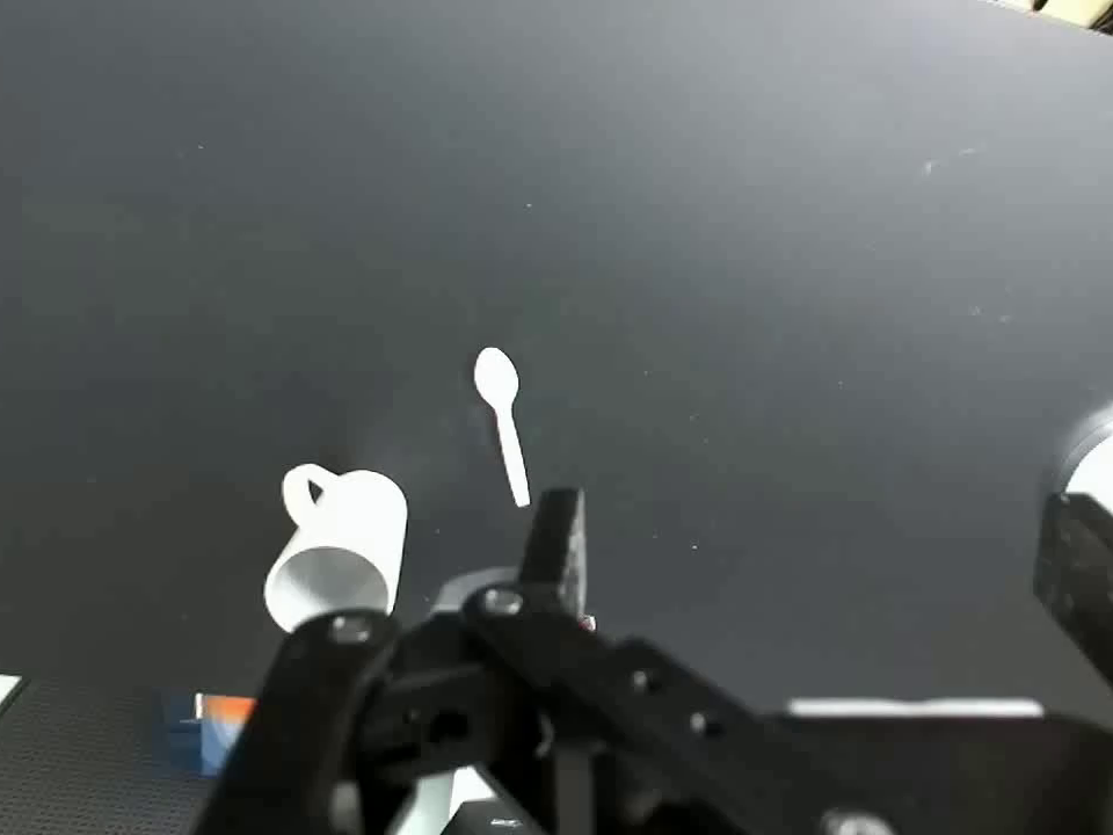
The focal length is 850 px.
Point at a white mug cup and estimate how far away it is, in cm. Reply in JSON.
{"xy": [335, 570], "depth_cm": 67.2}
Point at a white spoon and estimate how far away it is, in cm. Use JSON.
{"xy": [495, 375], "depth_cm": 66.1}
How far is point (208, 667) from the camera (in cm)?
74.0
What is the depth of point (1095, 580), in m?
0.14
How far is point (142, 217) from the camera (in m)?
0.59
